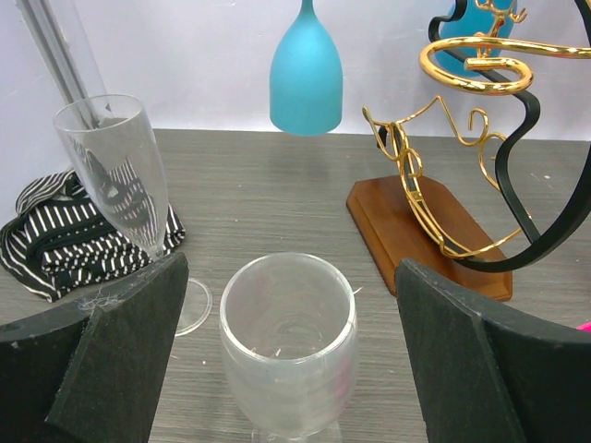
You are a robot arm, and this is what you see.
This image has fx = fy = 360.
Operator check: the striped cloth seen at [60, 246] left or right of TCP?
Left.

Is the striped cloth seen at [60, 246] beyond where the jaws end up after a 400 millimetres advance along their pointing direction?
No.

